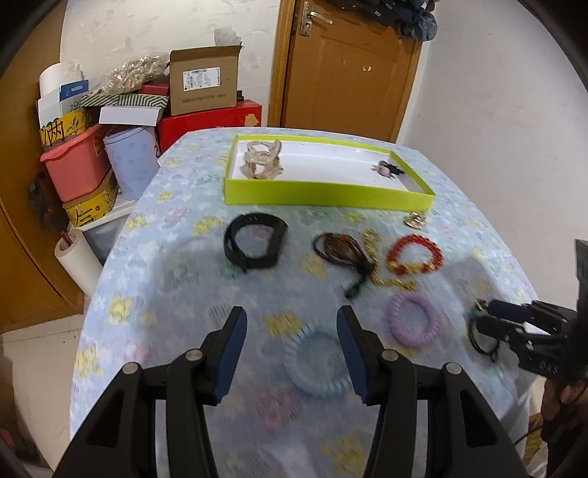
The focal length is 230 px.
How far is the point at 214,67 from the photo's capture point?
544 mm

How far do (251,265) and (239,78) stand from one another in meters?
0.94

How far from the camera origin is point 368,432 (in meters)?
0.11

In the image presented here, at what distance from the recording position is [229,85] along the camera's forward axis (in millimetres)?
622

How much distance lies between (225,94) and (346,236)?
757mm

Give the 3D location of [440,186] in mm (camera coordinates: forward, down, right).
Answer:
(373, -135, 304)

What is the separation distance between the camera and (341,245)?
209 mm

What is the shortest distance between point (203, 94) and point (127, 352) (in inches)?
32.02

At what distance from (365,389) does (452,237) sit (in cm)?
28.6

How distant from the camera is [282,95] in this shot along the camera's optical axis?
0.85 m

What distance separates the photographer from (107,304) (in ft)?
0.46

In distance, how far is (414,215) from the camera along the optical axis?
10.71 inches

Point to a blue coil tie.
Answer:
(320,364)

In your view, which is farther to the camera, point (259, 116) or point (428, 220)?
point (259, 116)

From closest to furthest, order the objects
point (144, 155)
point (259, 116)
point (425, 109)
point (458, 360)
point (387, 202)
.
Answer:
point (458, 360), point (387, 202), point (144, 155), point (259, 116), point (425, 109)

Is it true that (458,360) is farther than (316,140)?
No

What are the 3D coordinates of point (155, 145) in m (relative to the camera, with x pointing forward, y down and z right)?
(0.611, -0.370, -0.466)

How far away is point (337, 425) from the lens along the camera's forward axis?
4.31 inches
